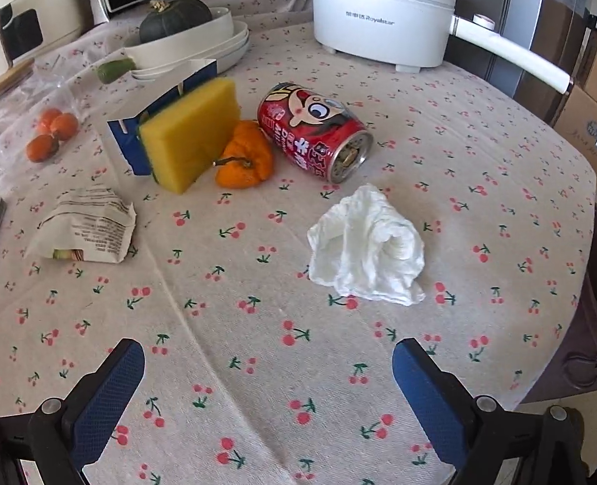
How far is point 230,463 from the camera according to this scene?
0.376 feet

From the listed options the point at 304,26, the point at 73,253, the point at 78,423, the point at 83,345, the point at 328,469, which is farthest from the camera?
the point at 304,26

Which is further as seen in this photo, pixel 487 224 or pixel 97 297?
pixel 487 224

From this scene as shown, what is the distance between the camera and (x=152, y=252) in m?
0.185

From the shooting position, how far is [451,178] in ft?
0.728

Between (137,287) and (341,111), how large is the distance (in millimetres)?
182

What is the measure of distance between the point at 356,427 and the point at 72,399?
0.418 ft

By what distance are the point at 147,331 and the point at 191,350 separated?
0.031 meters

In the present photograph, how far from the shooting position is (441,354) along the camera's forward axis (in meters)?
0.149

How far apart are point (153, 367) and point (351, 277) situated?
0.399ft

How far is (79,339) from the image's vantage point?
0.478 feet

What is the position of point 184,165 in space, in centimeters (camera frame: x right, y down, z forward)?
(-8.2, -5.7, 20.1)

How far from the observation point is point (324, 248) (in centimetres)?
17.7

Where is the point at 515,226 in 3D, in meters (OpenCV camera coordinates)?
(0.175, -0.015, 0.193)

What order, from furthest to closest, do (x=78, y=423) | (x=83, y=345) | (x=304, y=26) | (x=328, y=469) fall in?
(x=304, y=26)
(x=83, y=345)
(x=328, y=469)
(x=78, y=423)

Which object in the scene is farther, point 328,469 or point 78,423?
point 328,469

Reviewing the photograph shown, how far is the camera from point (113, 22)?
29.8 centimetres

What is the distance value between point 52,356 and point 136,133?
0.550 feet

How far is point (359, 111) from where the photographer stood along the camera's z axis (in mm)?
277

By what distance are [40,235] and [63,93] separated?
26.7cm

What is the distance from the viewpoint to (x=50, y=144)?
0.243 metres

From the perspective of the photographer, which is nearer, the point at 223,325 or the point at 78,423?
the point at 78,423

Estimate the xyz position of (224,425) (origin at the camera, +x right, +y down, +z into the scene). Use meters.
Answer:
(-0.036, 0.092, 0.127)
